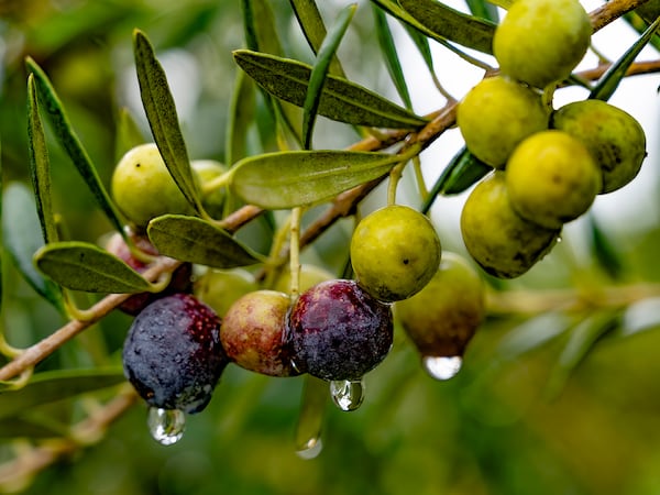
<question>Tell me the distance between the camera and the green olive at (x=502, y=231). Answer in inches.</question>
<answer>6.1 inches.</answer>
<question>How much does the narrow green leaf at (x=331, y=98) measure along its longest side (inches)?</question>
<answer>1.1 inches.</answer>
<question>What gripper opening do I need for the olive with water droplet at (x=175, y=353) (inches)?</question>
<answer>0.6 inches.</answer>
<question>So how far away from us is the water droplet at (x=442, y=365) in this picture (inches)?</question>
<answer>7.8 inches.</answer>
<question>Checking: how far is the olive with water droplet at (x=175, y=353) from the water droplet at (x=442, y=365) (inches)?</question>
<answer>1.8 inches.</answer>
